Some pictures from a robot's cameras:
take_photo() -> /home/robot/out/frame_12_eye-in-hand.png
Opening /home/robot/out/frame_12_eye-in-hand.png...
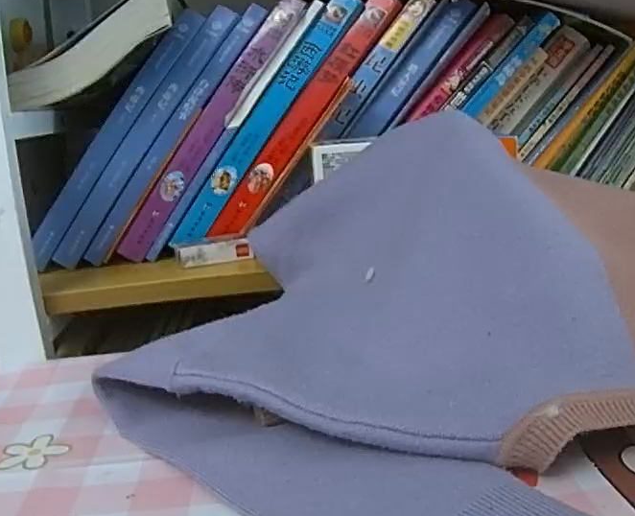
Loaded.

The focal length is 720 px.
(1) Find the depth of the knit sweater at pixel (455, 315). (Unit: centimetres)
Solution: 33.7
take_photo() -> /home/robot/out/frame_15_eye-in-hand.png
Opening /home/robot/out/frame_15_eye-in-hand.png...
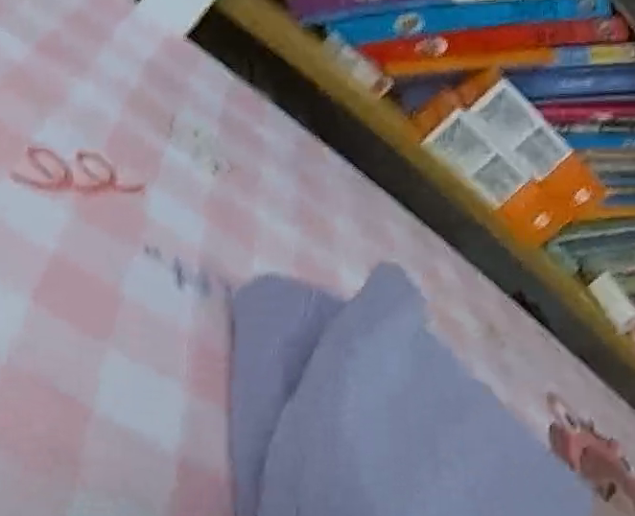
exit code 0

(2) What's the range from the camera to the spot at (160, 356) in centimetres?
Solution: 21.3
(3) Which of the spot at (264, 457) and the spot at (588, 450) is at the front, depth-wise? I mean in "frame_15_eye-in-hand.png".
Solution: spot at (264, 457)
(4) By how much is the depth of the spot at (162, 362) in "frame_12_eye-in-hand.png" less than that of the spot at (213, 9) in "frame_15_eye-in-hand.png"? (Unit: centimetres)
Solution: 16.0
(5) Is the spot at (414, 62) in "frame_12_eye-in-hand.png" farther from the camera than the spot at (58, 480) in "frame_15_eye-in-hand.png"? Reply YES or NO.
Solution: YES
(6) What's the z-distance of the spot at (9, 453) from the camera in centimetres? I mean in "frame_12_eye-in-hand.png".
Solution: 33.6
